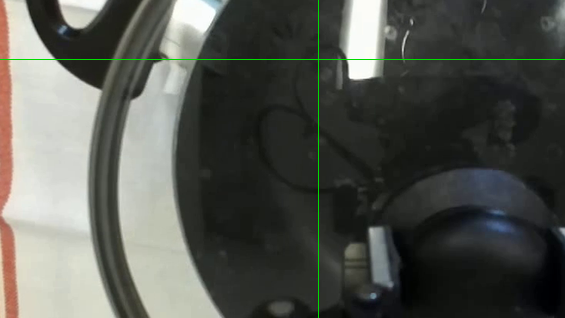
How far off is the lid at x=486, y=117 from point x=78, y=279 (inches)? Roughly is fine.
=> 14 inches
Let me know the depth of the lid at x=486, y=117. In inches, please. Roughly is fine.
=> 8 inches
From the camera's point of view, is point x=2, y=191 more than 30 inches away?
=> no
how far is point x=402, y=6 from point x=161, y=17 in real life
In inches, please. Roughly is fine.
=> 3 inches
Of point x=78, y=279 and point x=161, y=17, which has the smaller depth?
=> point x=161, y=17
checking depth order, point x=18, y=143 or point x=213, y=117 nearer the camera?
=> point x=213, y=117
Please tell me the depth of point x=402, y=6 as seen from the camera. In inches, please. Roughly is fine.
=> 8 inches
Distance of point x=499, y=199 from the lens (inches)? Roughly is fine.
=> 6 inches
